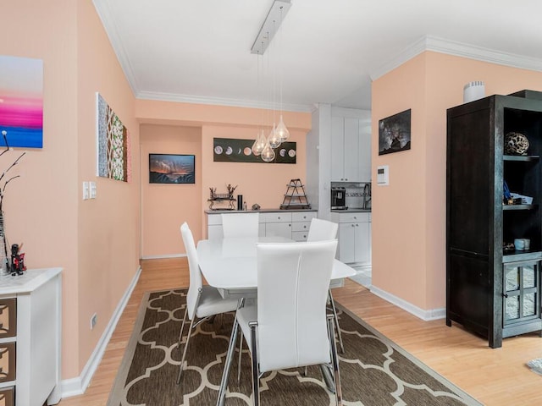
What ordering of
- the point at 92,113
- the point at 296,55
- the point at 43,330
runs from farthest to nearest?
1. the point at 296,55
2. the point at 92,113
3. the point at 43,330

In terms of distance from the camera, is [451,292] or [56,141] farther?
[451,292]

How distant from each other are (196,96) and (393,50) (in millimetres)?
2770

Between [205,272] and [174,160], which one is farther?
[174,160]

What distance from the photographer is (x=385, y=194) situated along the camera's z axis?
3.26 meters

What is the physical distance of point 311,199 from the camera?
5043 millimetres

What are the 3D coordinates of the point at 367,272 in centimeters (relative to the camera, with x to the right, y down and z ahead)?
(144, 104, 433)

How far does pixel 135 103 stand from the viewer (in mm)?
4180

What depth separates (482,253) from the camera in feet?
7.72

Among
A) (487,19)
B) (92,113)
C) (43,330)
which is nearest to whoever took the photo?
(43,330)

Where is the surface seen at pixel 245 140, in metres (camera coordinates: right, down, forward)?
(-0.44, -1.06, 4.93)

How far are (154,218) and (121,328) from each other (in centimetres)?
297

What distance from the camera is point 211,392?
174cm

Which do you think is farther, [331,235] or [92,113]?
[331,235]

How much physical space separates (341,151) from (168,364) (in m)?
4.04

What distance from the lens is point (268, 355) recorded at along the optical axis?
1376 millimetres

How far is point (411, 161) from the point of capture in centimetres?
290

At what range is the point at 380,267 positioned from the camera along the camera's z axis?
3357 mm

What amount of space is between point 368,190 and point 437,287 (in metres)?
2.71

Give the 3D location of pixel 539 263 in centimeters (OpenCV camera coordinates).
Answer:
(227, 51, 246)

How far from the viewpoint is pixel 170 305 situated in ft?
10.1

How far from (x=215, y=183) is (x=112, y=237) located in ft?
7.62

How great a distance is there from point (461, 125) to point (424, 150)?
347 millimetres
